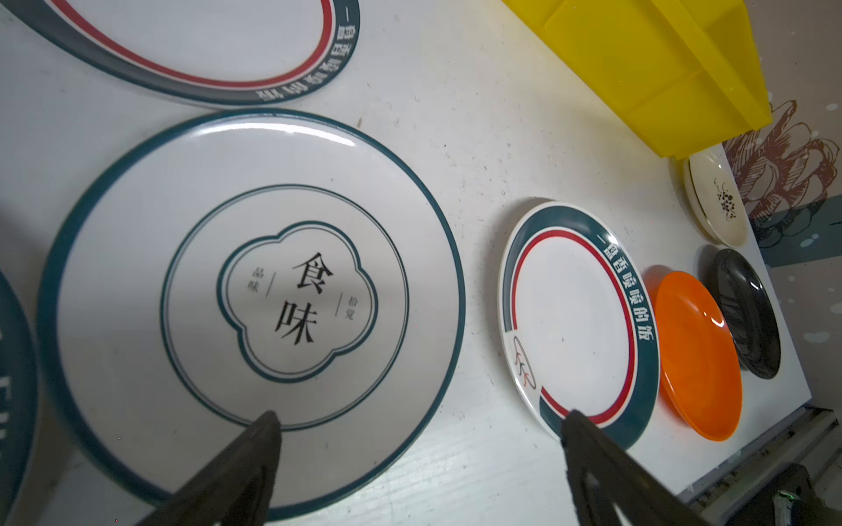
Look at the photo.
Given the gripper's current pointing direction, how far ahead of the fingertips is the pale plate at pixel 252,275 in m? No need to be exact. About 0.07 metres.
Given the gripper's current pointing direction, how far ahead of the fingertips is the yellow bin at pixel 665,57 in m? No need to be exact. About 0.29 metres.
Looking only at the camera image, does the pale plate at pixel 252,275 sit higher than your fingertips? Yes.
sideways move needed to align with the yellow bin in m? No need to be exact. Probably 0.26 metres right.
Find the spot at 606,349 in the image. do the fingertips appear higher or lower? In the image, the fingertips appear lower than the spot at 606,349.
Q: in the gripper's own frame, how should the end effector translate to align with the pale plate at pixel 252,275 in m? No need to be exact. Translate 0.08 metres left and 0.01 metres up.
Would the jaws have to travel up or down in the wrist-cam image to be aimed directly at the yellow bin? In the picture, up.
